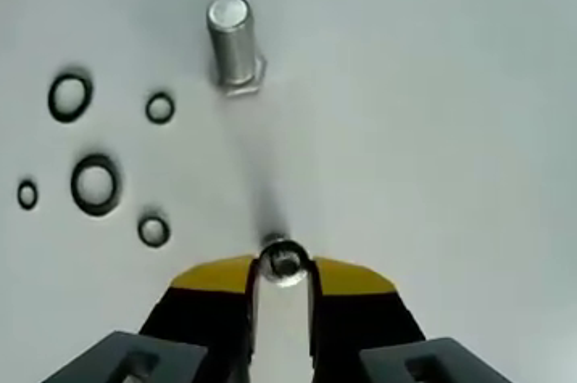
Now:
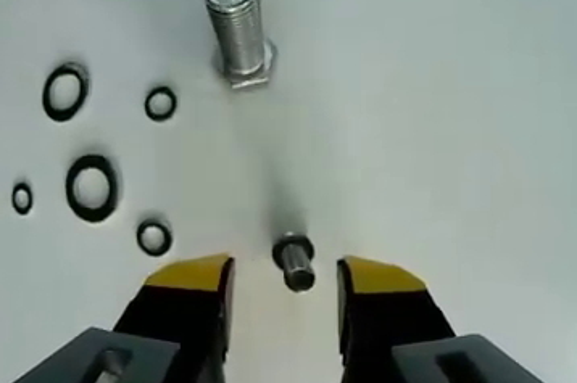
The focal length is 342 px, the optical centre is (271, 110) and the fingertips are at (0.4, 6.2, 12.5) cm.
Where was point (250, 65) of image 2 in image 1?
[243, 75]
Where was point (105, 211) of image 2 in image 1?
[108, 206]
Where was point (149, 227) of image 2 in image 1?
[149, 221]
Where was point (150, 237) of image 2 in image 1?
[150, 230]
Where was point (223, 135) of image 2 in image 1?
[217, 139]
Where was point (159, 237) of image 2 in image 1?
[158, 230]
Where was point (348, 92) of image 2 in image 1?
[332, 101]
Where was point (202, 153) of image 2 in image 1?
[198, 155]
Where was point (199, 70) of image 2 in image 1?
[195, 78]
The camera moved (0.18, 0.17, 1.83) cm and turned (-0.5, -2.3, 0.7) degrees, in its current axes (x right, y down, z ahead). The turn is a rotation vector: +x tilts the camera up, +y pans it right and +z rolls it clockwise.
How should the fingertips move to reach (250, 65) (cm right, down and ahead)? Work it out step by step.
Same point in image 1: (243, 75)
Lens distortion: small
Without the rotation = (243, 75) rotated by (0.5, 2.3, -0.7) degrees = (256, 72)
Disparity in y = 72 - 65 = 7 px, too small to triangulate
Estimated depth: about 15.5 cm
Right of the camera = (x - centre x) * depth / focal length = (250 - 271) * 15.5 / 342 = -1.0 cm
Down from the camera = (y - centre y) * depth / focal length = (65 - 110) * 15.5 / 342 = -2.0 cm
Offset = (right, down, depth) - fingertips = (-1.0, -2.0, 15.5) - (0.4, 6.2, 12.5) = (-1.4, -8.2, 3.0) cm
Is that point where the fingertips would close? no
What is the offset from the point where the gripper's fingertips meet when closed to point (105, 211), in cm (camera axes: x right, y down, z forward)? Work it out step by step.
Same point in image 1: (108, 206)
Lens distortion: noticeable, but triangulation still works here
Without the rotation = (108, 206) rotated by (0.5, 2.3, -0.7) degrees = (126, 203)
Disparity in x = 126 - 105 = 21 px
Pixels from centre = 126 - 271 = -145 px
Depth = (focal length * move right - pixels from centre * move ahead) / disparity = (342 * 0.18 - (-145) * 1.83) / 21 = (61.56 - (-265.35)) / 21 = 326.91 / 21 = 15.6 cm
Right of the camera: about -8.6 cm
Down from the camera: about 5.2 cm
Offset = (right, down, depth) - fingertips = (-8.6, 5.2, 15.6) - (0.4, 6.2, 12.5) = (-9.0, -1.0, 3.1) cm
Is that point where the fingertips would close? no
